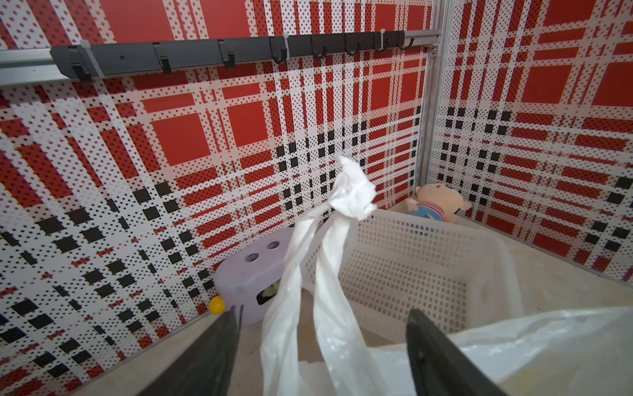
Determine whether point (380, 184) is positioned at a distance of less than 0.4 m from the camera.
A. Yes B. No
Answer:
B.
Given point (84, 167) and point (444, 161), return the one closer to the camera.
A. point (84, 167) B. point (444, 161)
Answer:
A.
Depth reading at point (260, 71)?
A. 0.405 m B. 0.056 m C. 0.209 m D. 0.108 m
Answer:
A.
